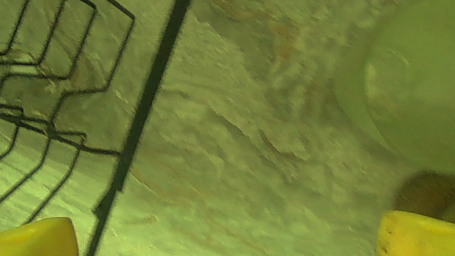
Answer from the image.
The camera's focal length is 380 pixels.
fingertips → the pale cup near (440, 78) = 12.2cm
